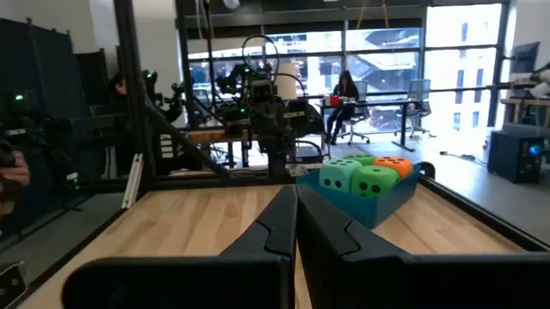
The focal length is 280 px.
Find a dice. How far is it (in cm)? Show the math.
Position in the image: (337, 172)
Edge pixels: (321, 169), (352, 177)
Size in the image = √((352 - 321)² + (177 - 169)²) = 32 px
True size ≈ 7.0 cm
Depth = focal length × true size / size in the image = 280 × 7.0 / 32 = 61.2 cm
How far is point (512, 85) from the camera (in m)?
3.312
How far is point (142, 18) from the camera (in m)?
3.907
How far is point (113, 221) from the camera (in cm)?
59.4
